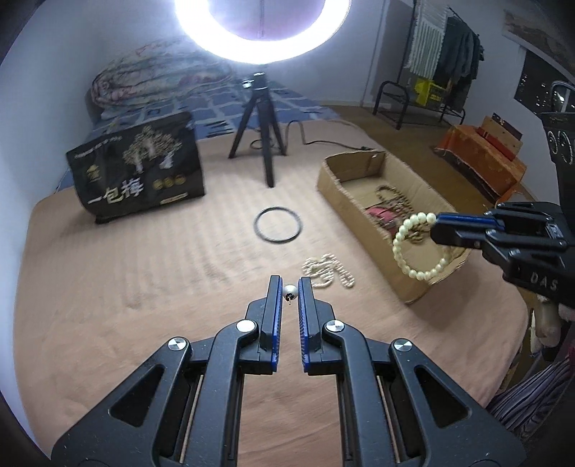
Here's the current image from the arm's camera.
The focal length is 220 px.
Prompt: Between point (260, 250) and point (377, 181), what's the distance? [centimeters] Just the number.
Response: 28.5

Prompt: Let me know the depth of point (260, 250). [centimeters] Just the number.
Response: 29.9

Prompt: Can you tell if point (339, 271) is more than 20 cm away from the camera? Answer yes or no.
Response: Yes.

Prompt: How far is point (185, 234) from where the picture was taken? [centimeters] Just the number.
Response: 30.4

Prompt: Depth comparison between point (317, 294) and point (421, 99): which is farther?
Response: point (421, 99)

